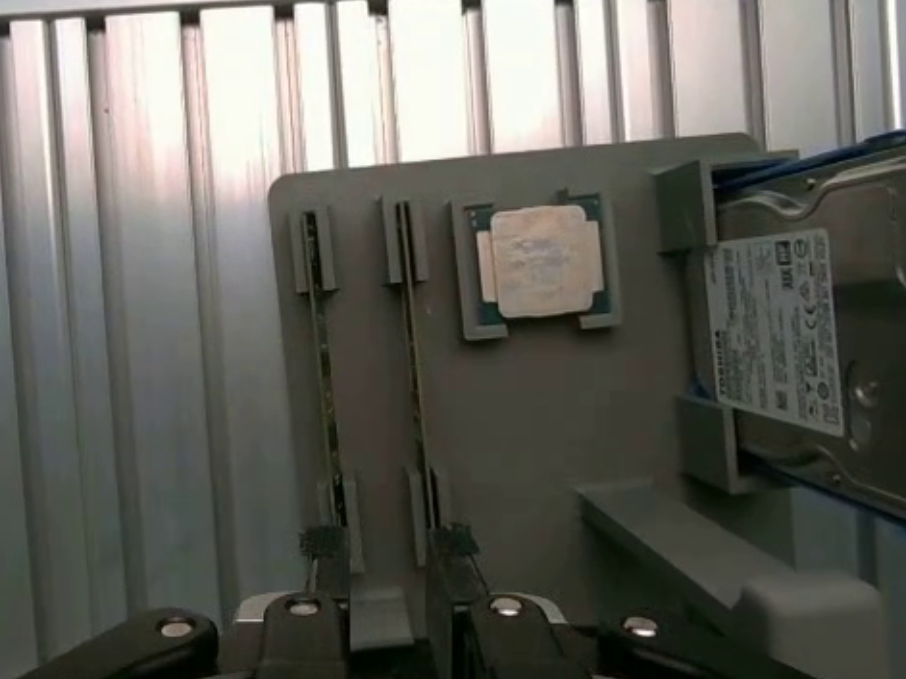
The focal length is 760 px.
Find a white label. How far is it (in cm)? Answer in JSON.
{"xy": [772, 331], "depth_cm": 25.3}
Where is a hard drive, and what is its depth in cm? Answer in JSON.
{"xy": [858, 318], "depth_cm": 21.0}
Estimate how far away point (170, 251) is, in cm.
31.8
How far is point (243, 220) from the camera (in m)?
0.32
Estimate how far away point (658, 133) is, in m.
0.32
